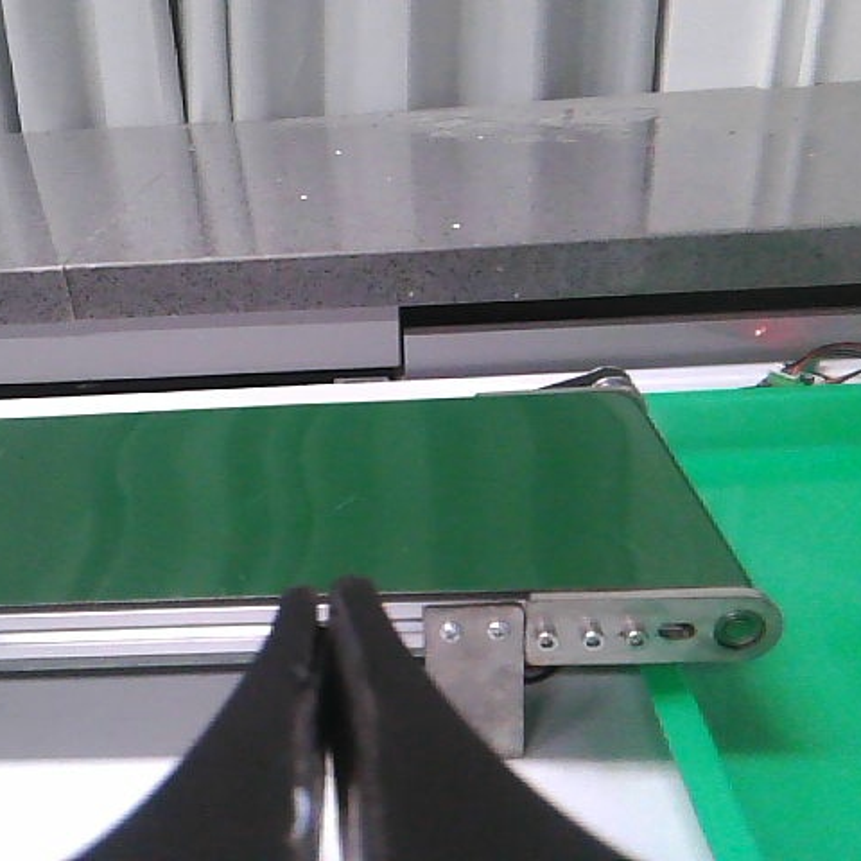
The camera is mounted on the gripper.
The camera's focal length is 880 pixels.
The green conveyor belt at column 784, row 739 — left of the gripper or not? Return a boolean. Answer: False
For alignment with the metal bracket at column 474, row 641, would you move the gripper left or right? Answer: Right.
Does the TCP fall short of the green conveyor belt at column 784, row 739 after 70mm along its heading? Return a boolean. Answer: True
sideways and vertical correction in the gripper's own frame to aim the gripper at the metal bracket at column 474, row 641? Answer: Right 4.8cm; down 10.5cm.
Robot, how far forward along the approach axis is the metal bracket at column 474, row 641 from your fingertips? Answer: About 15.2cm.
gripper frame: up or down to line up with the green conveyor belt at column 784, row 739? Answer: Down.
